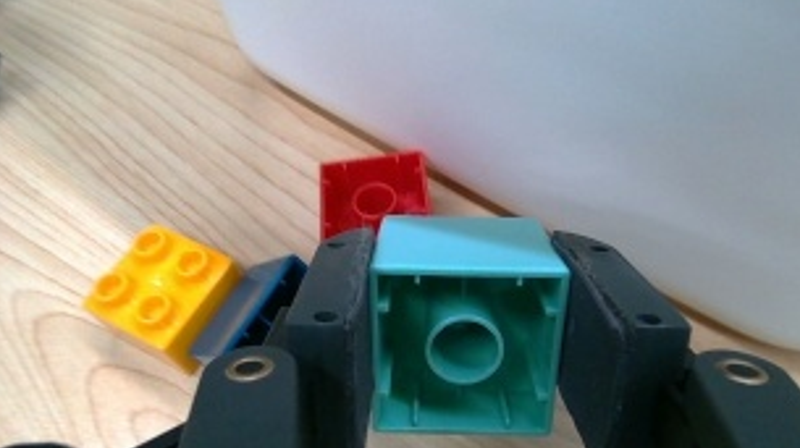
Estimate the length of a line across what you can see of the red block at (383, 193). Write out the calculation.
True size ≈ 3.1 cm
Endpoints: (321, 201), (426, 188)
Size in the image = √((426 - 321)² + (201 - 188)²) = 106 px
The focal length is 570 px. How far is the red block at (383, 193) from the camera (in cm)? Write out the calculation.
Distance = focal length · true size / size in the image = 570 · 3.1 / 106 = 16.7 cm
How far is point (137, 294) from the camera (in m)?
0.16
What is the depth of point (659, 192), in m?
0.13
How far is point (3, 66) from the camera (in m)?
0.26
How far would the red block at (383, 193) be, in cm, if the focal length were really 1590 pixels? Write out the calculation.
Distance = focal length · true size / size in the image = 1590 · 3.1 / 106 = 46.5 cm
